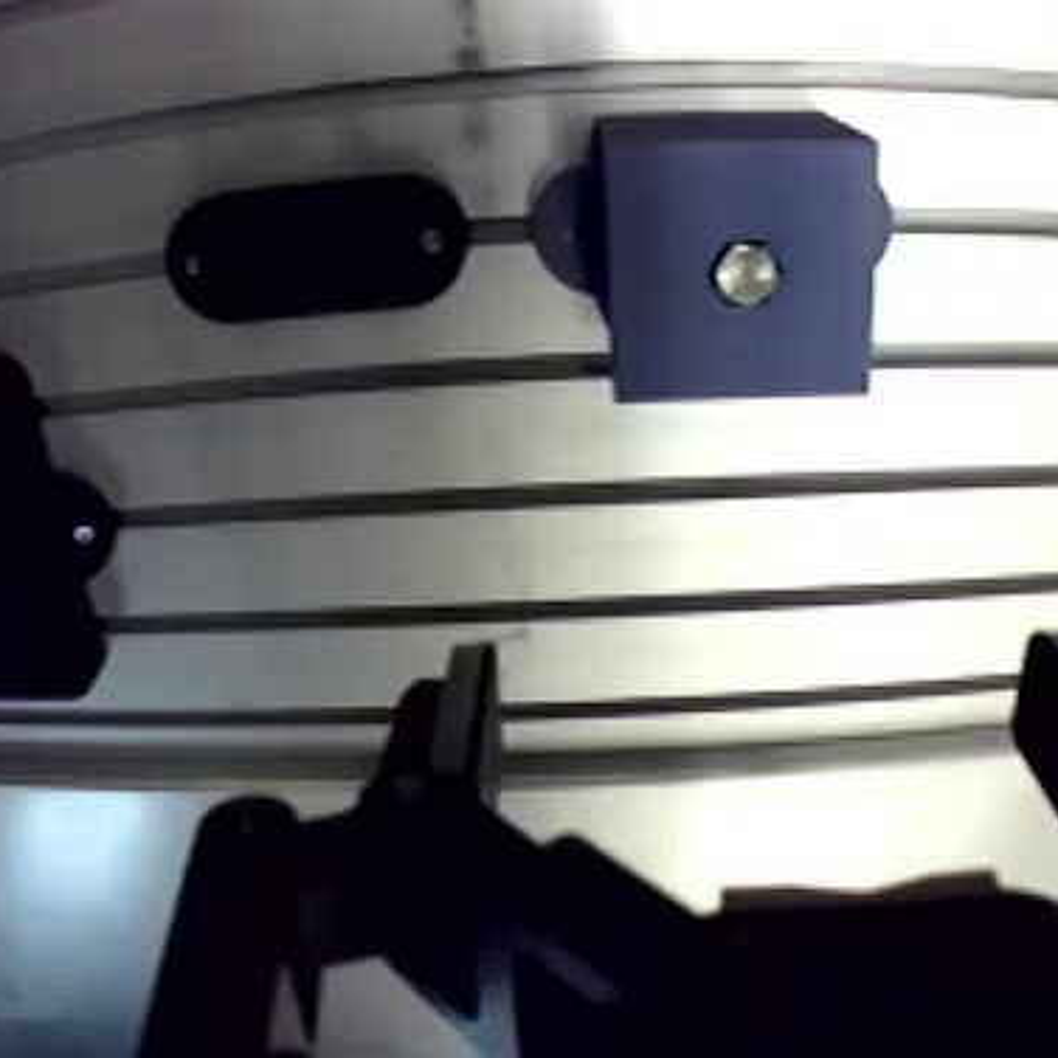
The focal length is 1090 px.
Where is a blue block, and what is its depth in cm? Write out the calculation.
Pixel: (721, 181)
Endpoints: (602, 259), (881, 251)
Span in the image = √((881 - 602)² + (259 - 251)²) = 279 px
True span ≈ 7.7 cm
Distance from the camera = focal length × true span / span in the image = 1090 × 7.7 / 279 = 30.1 cm
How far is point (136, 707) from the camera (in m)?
0.450
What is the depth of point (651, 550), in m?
0.410
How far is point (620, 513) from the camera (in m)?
0.402
